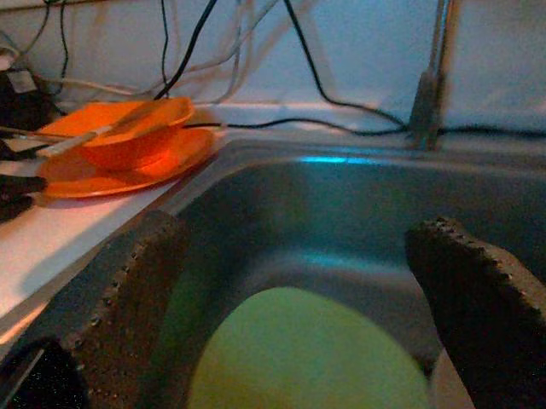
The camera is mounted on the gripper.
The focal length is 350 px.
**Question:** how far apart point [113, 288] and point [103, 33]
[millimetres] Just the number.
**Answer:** 606

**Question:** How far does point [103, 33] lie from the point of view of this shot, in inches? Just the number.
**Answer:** 21.4

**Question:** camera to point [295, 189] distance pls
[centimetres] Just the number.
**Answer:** 43.6

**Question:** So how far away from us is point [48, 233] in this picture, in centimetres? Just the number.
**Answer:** 31.5

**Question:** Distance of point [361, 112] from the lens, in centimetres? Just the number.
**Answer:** 46.5

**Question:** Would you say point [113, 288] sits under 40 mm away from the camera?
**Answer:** no

